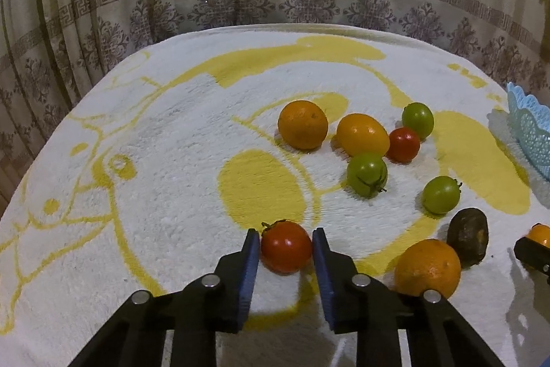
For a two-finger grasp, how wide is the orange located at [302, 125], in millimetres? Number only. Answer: 39
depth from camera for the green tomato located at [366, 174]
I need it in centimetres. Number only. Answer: 14.5
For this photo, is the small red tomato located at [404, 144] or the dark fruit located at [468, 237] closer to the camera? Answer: dark fruit
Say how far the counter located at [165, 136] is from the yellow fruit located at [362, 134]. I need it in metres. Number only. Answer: 0.163
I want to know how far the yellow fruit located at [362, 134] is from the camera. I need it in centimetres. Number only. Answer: 16.5
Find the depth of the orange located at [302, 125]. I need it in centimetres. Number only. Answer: 17.0
